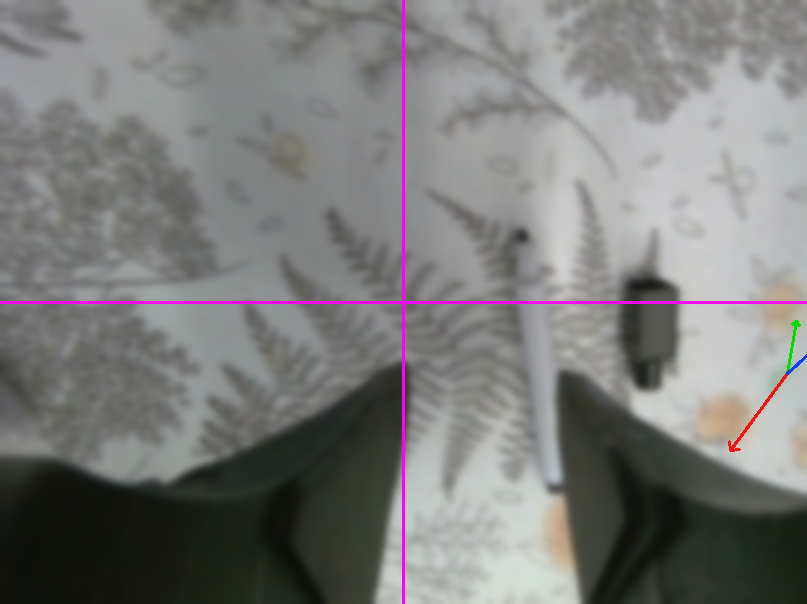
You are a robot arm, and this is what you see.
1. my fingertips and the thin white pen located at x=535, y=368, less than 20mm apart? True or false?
false
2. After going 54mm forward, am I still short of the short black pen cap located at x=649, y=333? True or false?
false
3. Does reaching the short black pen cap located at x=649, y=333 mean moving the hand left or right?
right
